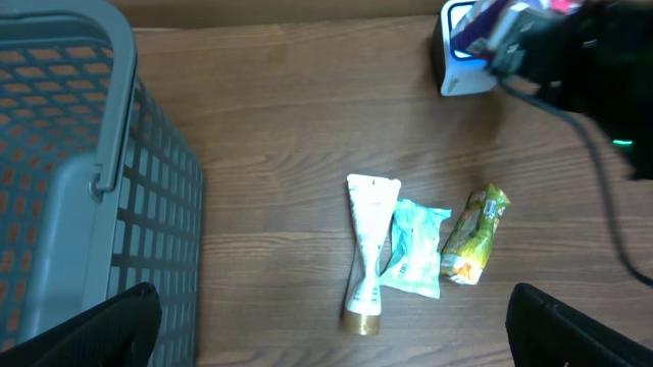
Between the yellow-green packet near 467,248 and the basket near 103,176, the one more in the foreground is the basket.
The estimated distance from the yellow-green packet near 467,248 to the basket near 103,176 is 15.6 in.
